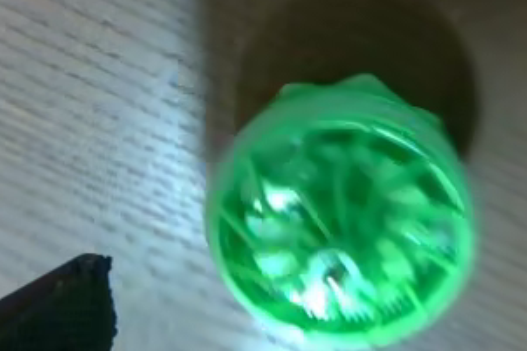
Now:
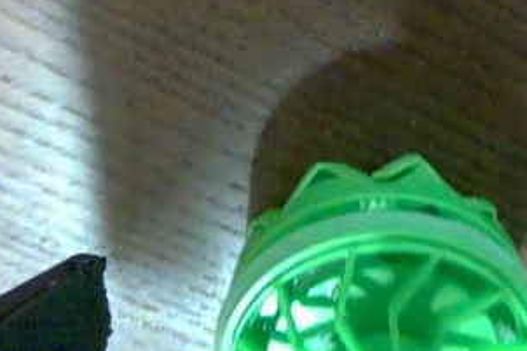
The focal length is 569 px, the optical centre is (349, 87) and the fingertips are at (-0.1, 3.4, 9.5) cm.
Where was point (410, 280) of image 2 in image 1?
[350, 152]
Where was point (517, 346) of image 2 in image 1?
[447, 214]
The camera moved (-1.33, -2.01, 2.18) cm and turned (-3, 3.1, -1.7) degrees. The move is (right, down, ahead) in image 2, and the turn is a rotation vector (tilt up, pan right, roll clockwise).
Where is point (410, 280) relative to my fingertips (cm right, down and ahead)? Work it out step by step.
Match in image 1: (350, 152)
Lens distortion: small
Corrected for the turn = (350, 152) rotated by (3, -3.1, 1.7) degrees = (318, 122)
Shift in y = 122 - 280 = -158 px
Pixels from centre = 122 - 87 = 35 px
Depth = (focal length * move down - pixels from centre * move ahead) / shift = (569 * (-2.01) - 35 * 2.18) / (-158) = (-1143.69 - 76.3) / (-158) = -1219.99 / (-158) = 7.7 cm
Right of the camera = (x - centre x) * depth / focal length = (410 - 349) * 7.7 / 569 = 0.8 cm
Down from the camera = (y - centre y) * depth / focal length = (280 - 87) * 7.7 / 569 = 2.6 cm
Offset = (right, down, depth) - fingertips = (0.8, 2.6, 7.7) - (-0.1, 3.4, 9.5) = (0.9, -0.8, -1.8) cm
Between the fingers? maybe
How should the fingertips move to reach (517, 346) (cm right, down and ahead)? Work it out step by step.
Match in image 1: (447, 214)
Lens distortion: small
Corrected for the turn = (447, 214) rotated by (3, -3.1, 1.7) degrees = (411, 185)
Shift in y = 185 - 346 = -161 px
Pixels from centre = 185 - 87 = 98 px
Depth = (focal length * move down - pixels from centre * move ahead) / shift = (569 * (-2.01) - 98 * 2.18) / (-161) = (-1143.69 - 213.64) / (-161) = -1357.33 / (-161) = 8.4 cm
Right of the camera = (x - centre x) * depth / focal length = (517 - 349) * 8.4 / 569 = 2.5 cm
Down from the camera = (y - centre y) * depth / focal length = (346 - 87) * 8.4 / 569 = 3.8 cm
Offset = (right, down, depth) - fingertips = (2.5, 3.8, 8.4) - (-0.1, 3.4, 9.5) = (2.6, 0.4, -1.1) cm
Between the fingers? maybe
